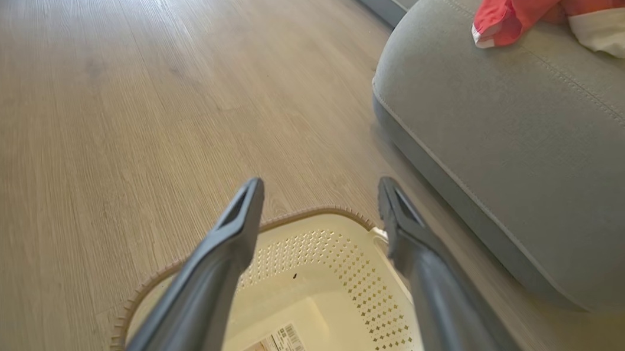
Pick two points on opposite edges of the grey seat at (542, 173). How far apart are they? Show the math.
Physical size ≈ 35.4 cm
Edges: (503, 263), (596, 54)
Size in pixels = √((596 − 503)² + (263 − 54)²) = 229 px
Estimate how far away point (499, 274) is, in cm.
54.5
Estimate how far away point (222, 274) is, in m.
0.071
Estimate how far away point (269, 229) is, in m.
0.342
